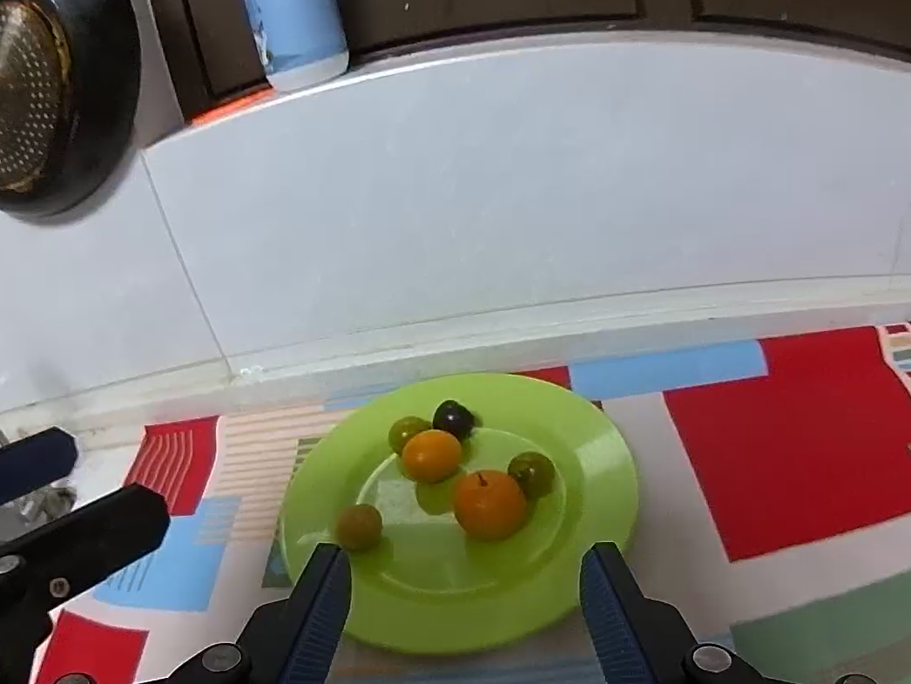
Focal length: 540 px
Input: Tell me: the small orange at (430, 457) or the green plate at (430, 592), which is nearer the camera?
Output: green plate
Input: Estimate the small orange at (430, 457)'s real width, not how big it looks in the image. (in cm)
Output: 3.7
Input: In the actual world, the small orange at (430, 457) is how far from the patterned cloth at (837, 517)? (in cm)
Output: 26.0
